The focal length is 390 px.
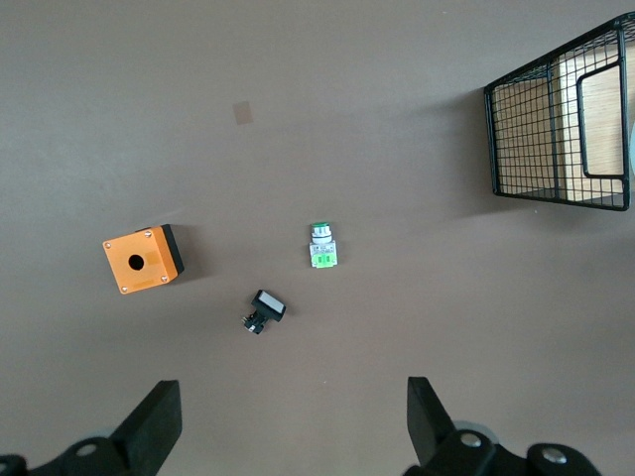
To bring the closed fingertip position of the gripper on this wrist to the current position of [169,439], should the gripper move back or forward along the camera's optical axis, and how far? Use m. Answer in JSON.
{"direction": "back", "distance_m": 0.025}

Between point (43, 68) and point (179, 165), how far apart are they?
22.2 centimetres

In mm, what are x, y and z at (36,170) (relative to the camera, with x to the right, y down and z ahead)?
(-412, -105, 552)

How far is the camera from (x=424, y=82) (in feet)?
1.763

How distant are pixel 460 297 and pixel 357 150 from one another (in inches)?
10.87

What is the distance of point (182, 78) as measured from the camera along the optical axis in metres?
0.532

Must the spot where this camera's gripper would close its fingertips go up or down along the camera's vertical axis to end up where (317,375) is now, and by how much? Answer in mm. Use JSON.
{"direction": "down", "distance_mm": 152}

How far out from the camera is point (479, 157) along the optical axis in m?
0.557

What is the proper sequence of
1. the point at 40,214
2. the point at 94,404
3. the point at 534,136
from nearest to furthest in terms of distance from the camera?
the point at 534,136
the point at 40,214
the point at 94,404

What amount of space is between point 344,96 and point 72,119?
386mm

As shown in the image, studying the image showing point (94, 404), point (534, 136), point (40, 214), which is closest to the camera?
point (534, 136)

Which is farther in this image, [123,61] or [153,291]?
[153,291]

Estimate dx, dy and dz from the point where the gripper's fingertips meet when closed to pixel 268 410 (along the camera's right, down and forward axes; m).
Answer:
(-0.075, 0.213, 0.464)

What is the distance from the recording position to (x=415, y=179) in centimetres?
56.2

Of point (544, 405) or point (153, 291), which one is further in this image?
point (544, 405)

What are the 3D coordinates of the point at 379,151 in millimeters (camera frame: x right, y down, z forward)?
(85, -131, 554)

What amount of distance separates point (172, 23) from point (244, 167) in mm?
214

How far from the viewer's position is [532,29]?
20.74 inches

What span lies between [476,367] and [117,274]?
0.560 metres

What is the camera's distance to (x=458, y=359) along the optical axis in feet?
2.021

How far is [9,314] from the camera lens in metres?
0.591

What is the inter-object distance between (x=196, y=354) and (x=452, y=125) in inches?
20.53

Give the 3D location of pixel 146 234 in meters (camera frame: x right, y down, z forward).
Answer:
(-0.232, -0.010, 0.509)

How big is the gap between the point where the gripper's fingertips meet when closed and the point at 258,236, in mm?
424

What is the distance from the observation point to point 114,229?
569 mm

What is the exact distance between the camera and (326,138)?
0.549 meters
